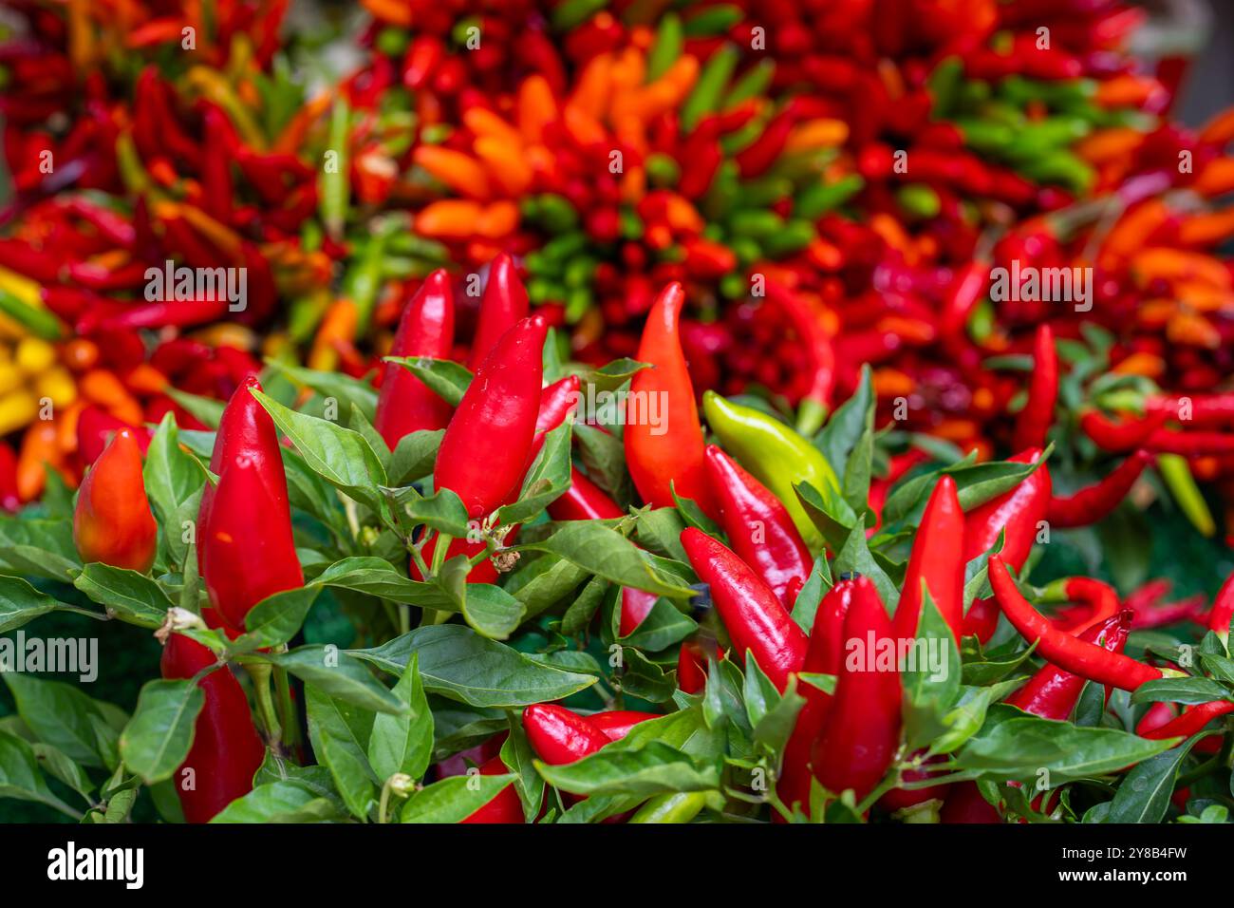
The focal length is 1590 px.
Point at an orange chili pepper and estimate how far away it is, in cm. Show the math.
Location: (455, 169)
Opposite edges: (416, 148), (488, 189)
Size in pixels = sqrt((488 - 416)^2 + (189 - 148)^2) = 83 px
Actual size ≈ 3.2 cm
Distance from the camera = focal length * actual size / size in pixels = 1590 * 3.2 / 83 = 61.3 cm
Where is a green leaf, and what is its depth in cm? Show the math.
Location: (476, 669)
Opposite edges: (349, 652), (588, 686)
Size in pixels = sqrt((588 - 349)^2 + (686 - 652)^2) = 241 px
Actual size ≈ 5.1 cm
Distance from the camera = focal length * actual size / size in pixels = 1590 * 5.1 / 241 = 33.6 cm
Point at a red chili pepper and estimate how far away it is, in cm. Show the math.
Location: (245, 514)
Opposite edges: (242, 628), (250, 376)
Size in pixels = sqrt((250 - 242)^2 + (628 - 376)^2) = 252 px
Actual size ≈ 5.3 cm
Distance from the camera = focal length * actual size / size in pixels = 1590 * 5.3 / 252 = 33.4 cm
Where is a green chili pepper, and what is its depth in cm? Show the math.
Location: (772, 456)
Opposite edges: (710, 390), (822, 545)
Size in pixels = sqrt((822 - 710)^2 + (545 - 390)^2) = 191 px
Actual size ≈ 4.7 cm
Distance from the camera = focal length * actual size / size in pixels = 1590 * 4.7 / 191 = 39.1 cm
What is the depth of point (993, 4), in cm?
68.3
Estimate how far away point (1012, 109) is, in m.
0.687
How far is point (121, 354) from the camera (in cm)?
56.7
